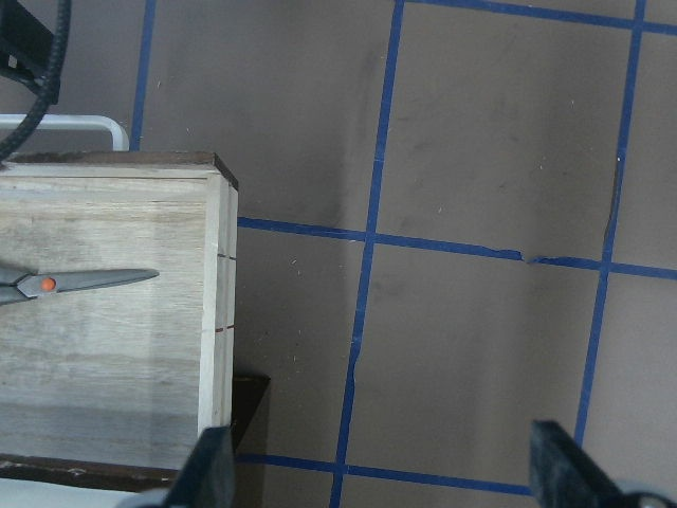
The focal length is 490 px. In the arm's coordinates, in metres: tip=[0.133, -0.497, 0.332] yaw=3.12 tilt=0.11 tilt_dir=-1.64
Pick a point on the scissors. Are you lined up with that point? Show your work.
Scissors: at (19, 286)
Where the gripper would land: (354, 316)
Error right in the image ~ -0.259 m
Error up in the image ~ 0.042 m
Image right, in the arm's axes = (cos(yaw), sin(yaw)) = (cos(3.12), sin(3.12)) = (-1.000, 0.022)
Image up, in the arm's axes = (-sin(yaw), cos(yaw)) = (-0.022, -1.000)
Move = error right * image right + error up * image up = -0.259 * (-1.000, 0.022) + 0.042 * (-0.022, -1.000) = (0.258, -0.048) m
Target = tip + move = (0.133, -0.497) + (0.258, -0.048) = (0.391, -0.545) m
Distance to move = sqrt(0.258**2 + (-0.048)**2) = 0.262 m
Lined up (within 0.02 m)? 0.262 >= 0.02, so no
